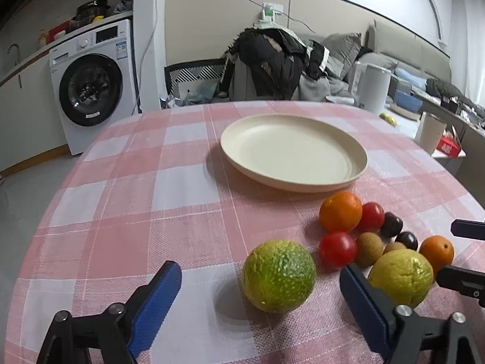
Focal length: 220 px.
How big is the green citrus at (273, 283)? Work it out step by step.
True span ≈ 4.7 cm
Edge pixels: (260, 310), (296, 242)
Span in the image = √((296 - 260)² + (310 - 242)²) = 77 px
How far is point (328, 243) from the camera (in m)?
0.160
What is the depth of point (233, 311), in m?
0.140
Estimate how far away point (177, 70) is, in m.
1.443
